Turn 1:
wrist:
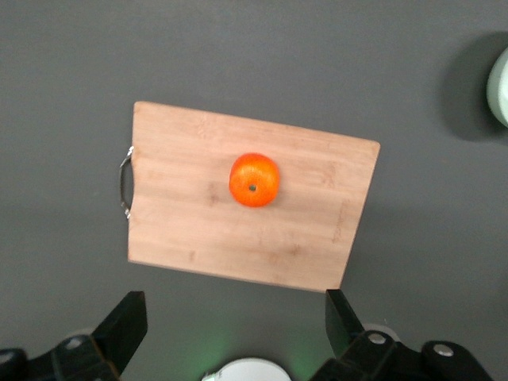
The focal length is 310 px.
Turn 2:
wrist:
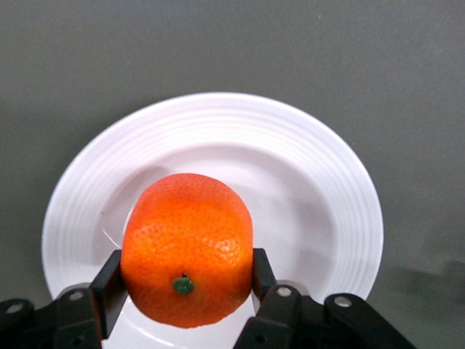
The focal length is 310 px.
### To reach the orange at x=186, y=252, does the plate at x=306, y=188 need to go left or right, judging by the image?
left

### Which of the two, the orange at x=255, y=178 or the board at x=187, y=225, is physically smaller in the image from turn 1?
orange

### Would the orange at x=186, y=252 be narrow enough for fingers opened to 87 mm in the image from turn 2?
Yes.

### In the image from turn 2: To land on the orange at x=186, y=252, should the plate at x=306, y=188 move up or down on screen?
down

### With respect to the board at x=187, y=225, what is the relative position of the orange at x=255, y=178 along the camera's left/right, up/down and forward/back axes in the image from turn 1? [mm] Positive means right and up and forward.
99, 66, -82

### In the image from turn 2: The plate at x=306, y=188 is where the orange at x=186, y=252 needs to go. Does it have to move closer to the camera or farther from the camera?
farther

